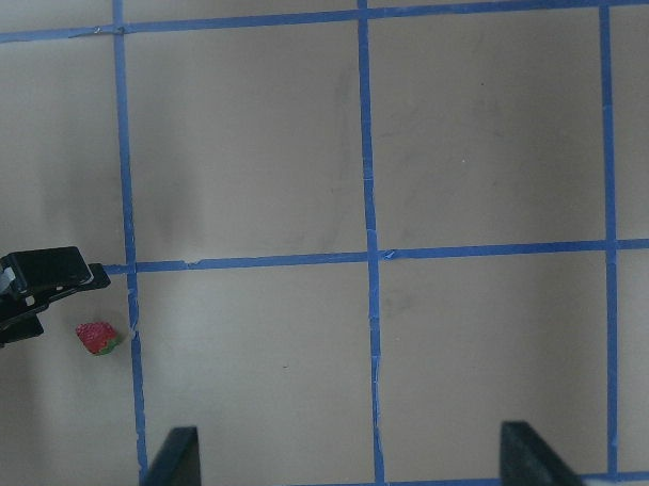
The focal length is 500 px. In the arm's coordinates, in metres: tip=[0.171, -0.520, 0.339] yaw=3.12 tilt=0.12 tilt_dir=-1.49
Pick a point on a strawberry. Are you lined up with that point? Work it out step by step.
Strawberry: pixel (97, 336)
Where the gripper would land: (329, 319)
Gap right in the image ≈ -0.224 m
Gap up in the image ≈ -0.008 m
Image right, in the arm's axes = (cos(yaw), sin(yaw)) = (cos(3.12), sin(3.12)) = (-1.000, 0.022)
Image up, in the arm's axes = (-sin(yaw), cos(yaw)) = (-0.022, -1.000)
Move = gap right × image right + gap up × image up = -0.224 × (-1.000, 0.022) + (-0.008) × (-0.022, -1.000) = (0.224, 0.003) m
Target = tip + move = (0.171, -0.520) + (0.224, 0.003) = (0.395, -0.517) m
Length of the move = √(0.224² + 0.003²) = 0.224 m
Lined up (within 0.02 m)? 0.224 ≥ 0.02, so no
